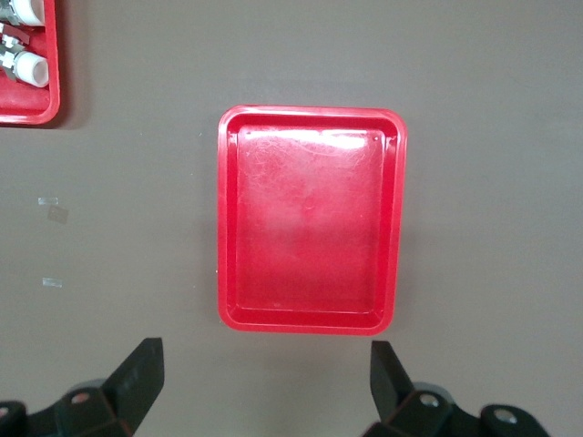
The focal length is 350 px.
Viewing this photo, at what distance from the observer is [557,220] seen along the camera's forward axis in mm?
531

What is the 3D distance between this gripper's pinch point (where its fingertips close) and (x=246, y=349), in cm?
44.1

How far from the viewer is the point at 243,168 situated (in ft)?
1.731

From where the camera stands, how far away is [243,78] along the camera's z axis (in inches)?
20.09

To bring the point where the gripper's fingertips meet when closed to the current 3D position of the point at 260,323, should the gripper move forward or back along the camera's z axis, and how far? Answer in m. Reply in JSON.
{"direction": "forward", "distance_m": 0.368}

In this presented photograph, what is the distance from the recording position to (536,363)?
56.5 centimetres

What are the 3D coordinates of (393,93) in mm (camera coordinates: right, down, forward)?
(144, -184, 509)

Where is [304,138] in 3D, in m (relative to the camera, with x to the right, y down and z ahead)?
(0.016, -0.119, 0.519)

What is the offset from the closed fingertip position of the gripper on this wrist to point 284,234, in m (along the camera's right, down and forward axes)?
(-0.003, -0.038, 0.378)

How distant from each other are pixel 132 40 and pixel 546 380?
2.726 feet

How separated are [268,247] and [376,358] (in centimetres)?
41.6

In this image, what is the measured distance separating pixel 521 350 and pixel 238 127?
1.865 feet

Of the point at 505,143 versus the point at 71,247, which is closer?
the point at 505,143

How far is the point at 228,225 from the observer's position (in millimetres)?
517

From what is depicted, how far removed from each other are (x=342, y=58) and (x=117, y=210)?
407 mm

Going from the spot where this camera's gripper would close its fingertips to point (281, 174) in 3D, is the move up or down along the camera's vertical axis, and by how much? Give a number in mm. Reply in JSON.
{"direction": "up", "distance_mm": 128}

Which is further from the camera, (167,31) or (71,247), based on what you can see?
(71,247)

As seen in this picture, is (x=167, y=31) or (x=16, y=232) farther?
(x=16, y=232)

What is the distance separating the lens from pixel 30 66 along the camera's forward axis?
1.541 feet

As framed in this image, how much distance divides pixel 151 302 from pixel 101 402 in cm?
49.4

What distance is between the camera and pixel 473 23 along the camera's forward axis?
492mm

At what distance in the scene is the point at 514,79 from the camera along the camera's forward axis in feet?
1.647

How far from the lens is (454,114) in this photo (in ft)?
1.677

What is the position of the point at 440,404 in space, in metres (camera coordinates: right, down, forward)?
(0.043, 0.054, 0.102)

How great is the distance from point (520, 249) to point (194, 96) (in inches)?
21.49
